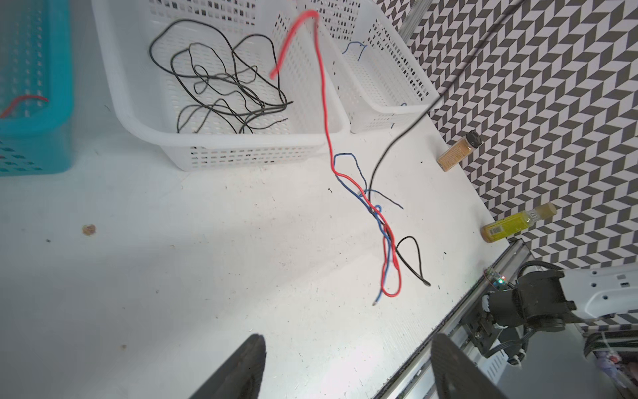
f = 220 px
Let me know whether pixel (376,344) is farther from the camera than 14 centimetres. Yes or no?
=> yes
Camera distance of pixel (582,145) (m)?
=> 0.510 metres
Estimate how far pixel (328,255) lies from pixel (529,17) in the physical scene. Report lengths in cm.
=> 70.2 centimetres
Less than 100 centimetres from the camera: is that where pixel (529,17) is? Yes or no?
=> yes
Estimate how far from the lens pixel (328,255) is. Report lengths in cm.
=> 36.3 centimetres
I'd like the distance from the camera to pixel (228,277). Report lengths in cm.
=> 28.5 centimetres
